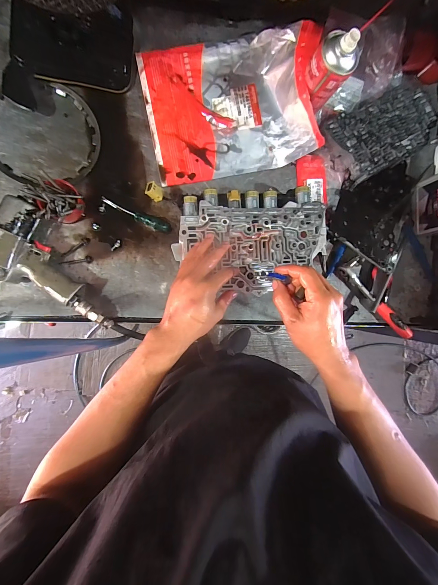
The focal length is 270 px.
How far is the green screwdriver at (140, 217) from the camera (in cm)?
52.8
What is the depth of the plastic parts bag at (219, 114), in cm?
50.5
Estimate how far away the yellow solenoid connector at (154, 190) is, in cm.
48.9
